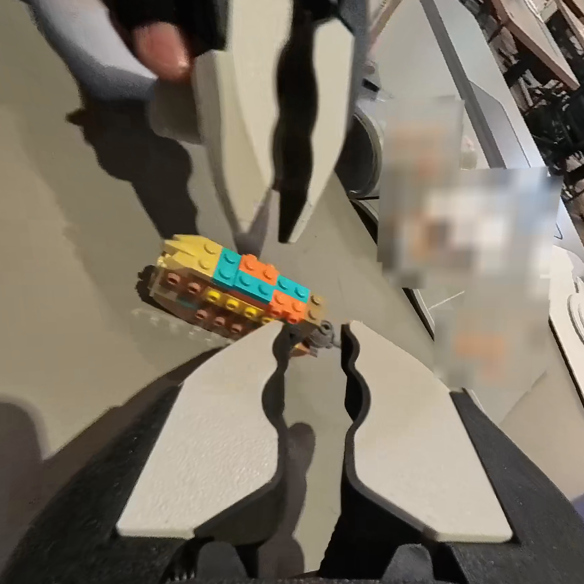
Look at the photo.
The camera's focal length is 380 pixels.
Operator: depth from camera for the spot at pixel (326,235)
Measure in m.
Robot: 0.252 m.
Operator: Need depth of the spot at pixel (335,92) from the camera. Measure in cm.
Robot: 17.6 cm.
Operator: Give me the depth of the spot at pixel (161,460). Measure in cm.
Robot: 7.2 cm.
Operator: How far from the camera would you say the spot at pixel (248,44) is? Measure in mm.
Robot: 136 mm.
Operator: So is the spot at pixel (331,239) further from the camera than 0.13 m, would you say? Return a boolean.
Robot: True
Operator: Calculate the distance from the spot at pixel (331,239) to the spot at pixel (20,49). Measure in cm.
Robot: 17.8 cm.
